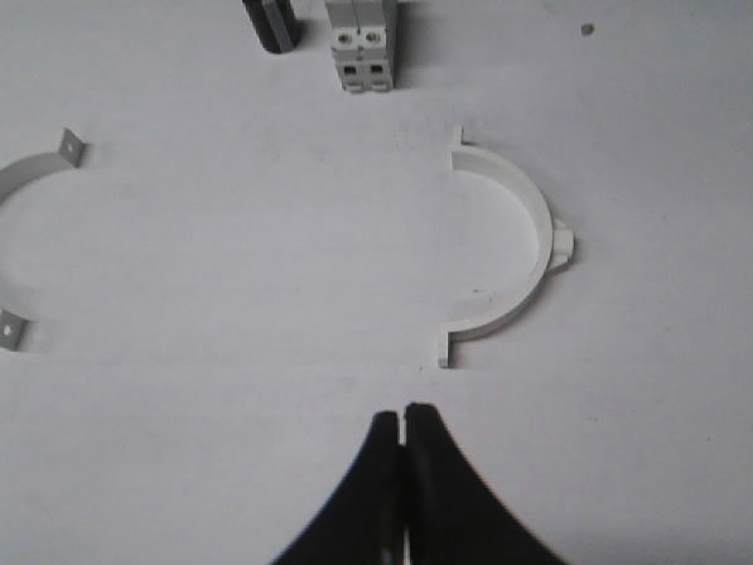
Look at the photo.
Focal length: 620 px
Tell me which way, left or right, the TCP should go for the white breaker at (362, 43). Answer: Left for the white breaker at (362, 43).
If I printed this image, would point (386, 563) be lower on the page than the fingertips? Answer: Yes.
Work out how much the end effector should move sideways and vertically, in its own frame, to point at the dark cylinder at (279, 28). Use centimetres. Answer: Shift 8.8 centimetres left and 8.7 centimetres up.
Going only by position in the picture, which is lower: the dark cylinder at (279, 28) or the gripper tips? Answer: In the picture, the gripper tips appear lower than the dark cylinder at (279, 28).
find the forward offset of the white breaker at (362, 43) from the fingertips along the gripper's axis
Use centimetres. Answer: Estimated 32.1 centimetres.
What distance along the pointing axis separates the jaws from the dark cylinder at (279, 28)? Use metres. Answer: About 0.363 metres, forward only.
